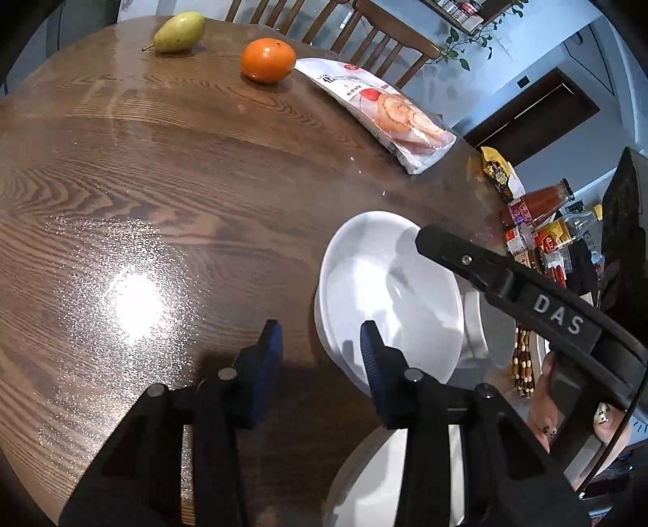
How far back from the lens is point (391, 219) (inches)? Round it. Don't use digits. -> Six inches
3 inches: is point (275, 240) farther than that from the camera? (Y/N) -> Y
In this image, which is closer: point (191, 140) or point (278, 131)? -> Point (191, 140)
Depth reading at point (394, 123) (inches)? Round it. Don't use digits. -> Nine inches
